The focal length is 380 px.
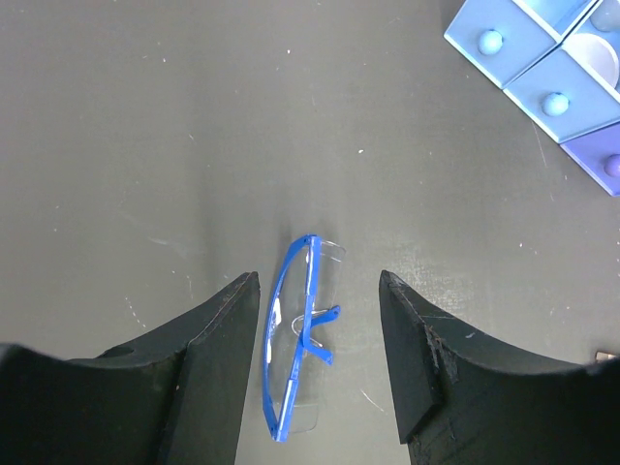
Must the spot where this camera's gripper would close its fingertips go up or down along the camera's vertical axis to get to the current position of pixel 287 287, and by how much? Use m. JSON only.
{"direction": "down", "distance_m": 0.026}

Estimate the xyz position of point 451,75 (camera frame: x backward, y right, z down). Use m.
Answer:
(-0.342, 0.125, -0.144)

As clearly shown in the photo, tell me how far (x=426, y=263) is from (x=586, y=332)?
0.547 feet

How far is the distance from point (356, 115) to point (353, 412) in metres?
0.255

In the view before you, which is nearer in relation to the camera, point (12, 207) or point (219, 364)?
point (219, 364)

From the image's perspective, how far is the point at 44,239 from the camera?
0.300 meters

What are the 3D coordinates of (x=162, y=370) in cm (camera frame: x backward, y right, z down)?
(-6.1, -2.5, 2.2)

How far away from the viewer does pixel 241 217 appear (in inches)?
12.48

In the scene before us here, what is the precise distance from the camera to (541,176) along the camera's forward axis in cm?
34.7

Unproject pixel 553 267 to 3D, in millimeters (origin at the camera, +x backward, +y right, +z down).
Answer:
(-345, 219, 32)

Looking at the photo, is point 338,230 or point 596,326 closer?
point 338,230

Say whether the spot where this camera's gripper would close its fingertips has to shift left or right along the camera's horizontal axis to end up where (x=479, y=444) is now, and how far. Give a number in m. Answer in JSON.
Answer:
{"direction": "right", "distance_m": 0.026}

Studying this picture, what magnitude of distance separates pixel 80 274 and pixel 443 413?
31.3 cm

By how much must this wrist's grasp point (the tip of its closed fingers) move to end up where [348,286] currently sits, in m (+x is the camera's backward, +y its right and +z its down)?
(-0.175, 0.027, 0.026)

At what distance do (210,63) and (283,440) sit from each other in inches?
12.00

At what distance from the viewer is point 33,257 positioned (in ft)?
0.979

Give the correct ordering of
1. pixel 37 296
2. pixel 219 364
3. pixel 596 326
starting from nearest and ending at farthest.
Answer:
pixel 219 364, pixel 37 296, pixel 596 326

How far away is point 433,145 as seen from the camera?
0.337 metres

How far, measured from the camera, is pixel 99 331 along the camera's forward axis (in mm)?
301

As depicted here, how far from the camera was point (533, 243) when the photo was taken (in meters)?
0.344

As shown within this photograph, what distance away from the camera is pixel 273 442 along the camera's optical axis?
0.312 metres

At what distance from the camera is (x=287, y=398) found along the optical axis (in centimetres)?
27.4

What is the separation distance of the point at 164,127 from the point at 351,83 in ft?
0.539

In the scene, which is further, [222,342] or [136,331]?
[136,331]

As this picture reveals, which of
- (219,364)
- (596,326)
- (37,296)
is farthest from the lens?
(596,326)

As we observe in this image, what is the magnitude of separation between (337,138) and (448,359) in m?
0.281

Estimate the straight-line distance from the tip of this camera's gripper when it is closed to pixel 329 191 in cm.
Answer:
18.6
